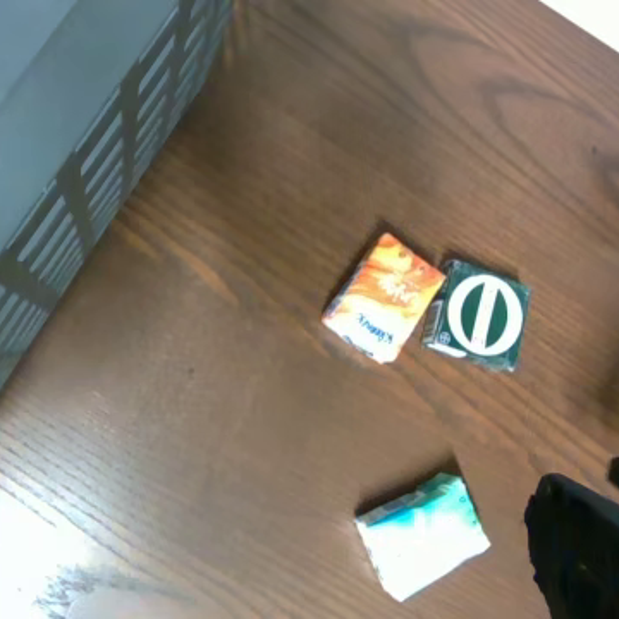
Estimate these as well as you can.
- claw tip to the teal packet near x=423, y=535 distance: 0.299 meters
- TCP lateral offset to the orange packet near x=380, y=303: right 0.084 meters
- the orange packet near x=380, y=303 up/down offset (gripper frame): down 0.086 meters
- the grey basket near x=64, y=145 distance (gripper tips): 0.134 meters
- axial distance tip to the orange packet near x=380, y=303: 0.264 meters
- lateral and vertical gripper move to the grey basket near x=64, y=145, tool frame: left 0.060 meters; up 0.041 meters
